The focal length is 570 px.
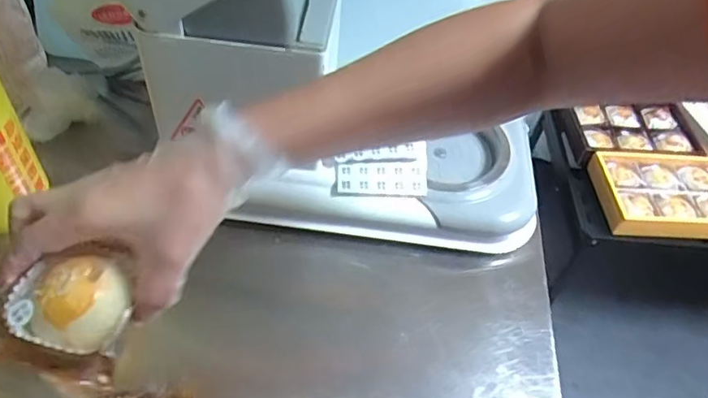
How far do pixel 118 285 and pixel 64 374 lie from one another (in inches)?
2.08

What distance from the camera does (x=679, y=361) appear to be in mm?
1523

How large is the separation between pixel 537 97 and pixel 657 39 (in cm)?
8.1

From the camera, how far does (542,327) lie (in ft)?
1.736

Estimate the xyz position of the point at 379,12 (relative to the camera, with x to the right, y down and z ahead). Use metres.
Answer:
(0.027, -0.204, 0.633)

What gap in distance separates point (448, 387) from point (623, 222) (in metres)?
0.781

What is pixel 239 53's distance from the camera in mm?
458

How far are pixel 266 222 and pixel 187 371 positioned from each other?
10.11 inches

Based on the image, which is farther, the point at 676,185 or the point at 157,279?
the point at 676,185

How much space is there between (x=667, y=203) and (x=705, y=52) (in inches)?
39.33

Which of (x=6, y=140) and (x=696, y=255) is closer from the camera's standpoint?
(x=6, y=140)

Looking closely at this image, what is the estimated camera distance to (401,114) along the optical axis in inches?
13.80

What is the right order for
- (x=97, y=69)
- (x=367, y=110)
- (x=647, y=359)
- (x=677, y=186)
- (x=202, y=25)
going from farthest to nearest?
(x=647, y=359)
(x=677, y=186)
(x=97, y=69)
(x=202, y=25)
(x=367, y=110)

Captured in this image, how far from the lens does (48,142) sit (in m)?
0.610

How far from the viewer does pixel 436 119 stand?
36.0 centimetres

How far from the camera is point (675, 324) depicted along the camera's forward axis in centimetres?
157.1

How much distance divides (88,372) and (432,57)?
10.24 inches

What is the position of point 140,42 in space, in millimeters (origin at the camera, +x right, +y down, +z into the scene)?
(-175, -127, 465)

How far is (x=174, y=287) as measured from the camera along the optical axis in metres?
0.317

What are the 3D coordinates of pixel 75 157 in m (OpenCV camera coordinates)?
(-0.312, -0.046, 0.634)

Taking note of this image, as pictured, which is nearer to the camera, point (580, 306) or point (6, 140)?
point (6, 140)

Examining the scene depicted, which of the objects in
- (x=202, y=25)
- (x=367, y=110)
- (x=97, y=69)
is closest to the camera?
(x=367, y=110)

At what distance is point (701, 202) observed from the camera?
118.5 centimetres
